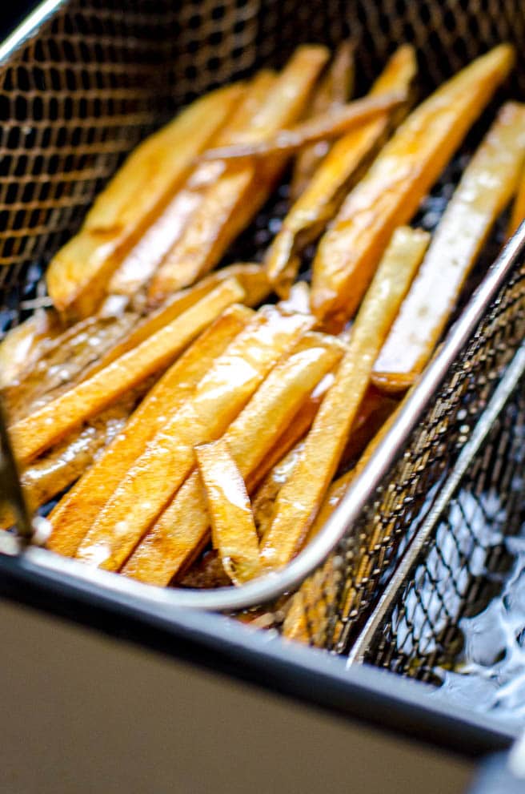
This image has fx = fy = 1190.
Given the surface at 98,513 and the surface at 73,591, the farther one from the lens is the surface at 98,513.
Going straight from the surface at 119,495 to the wide cut fry at pixel 342,401 covers 0.054 meters.
Measured from the camera, the farther of the surface at 173,605 and the wide cut fry at pixel 342,401 is the wide cut fry at pixel 342,401.
By my estimate, the surface at 119,495 is 0.246 meters from the camera.
Measured in 3D, the distance from the surface at 98,513 to the surface at 173,605 is 0.051 meters.
